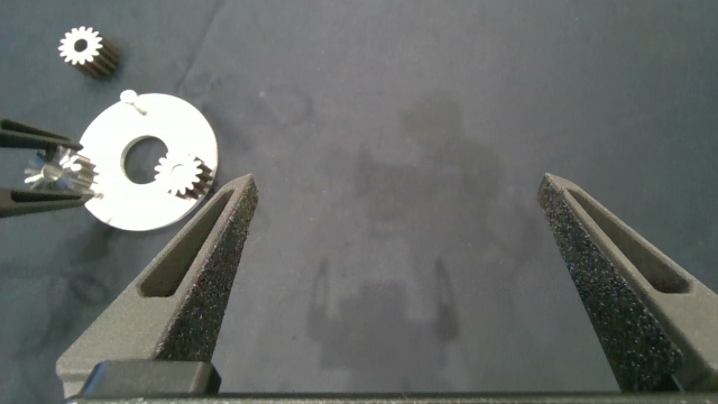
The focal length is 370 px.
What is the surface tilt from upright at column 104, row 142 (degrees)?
about 87°

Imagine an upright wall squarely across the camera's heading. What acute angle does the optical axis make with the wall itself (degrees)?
about 12°

